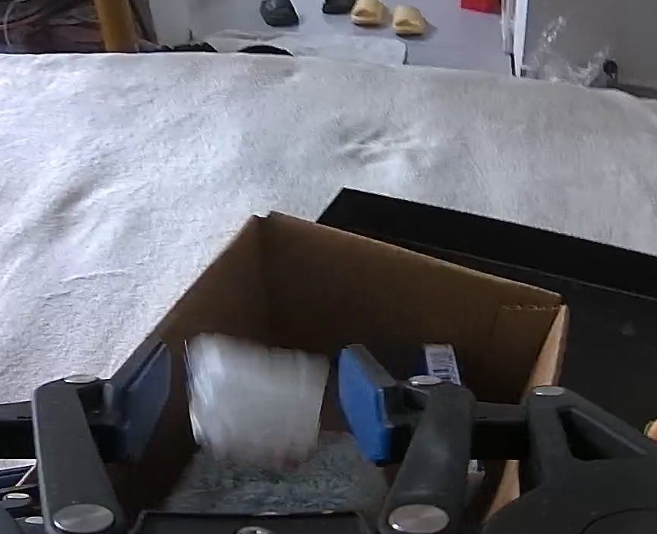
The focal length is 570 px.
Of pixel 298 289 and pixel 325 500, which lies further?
pixel 298 289

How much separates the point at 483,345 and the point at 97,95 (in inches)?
21.83

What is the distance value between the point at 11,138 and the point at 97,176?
0.17 metres

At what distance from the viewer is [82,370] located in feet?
1.07

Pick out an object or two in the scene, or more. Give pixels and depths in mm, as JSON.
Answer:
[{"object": "grey cloth", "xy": [276, 477], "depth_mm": 200}, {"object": "box", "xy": [299, 270], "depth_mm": 278}]

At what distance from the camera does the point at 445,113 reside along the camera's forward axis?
54.3 cm

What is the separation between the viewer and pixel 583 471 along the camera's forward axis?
0.221 feet

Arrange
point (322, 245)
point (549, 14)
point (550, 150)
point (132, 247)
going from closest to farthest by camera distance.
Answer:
point (322, 245) < point (132, 247) < point (550, 150) < point (549, 14)

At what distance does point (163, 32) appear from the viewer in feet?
5.49

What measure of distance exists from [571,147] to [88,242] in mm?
433

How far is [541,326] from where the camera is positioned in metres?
0.23

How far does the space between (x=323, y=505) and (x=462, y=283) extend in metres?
0.11

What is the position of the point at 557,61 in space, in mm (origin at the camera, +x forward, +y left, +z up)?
(1317, -603, 508)

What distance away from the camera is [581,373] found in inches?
12.18

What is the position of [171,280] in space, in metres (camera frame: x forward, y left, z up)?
(0.387, 0.109, -0.010)

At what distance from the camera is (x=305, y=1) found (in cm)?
205.7

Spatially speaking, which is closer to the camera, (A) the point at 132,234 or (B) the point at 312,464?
(B) the point at 312,464

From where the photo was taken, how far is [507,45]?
64.15 inches
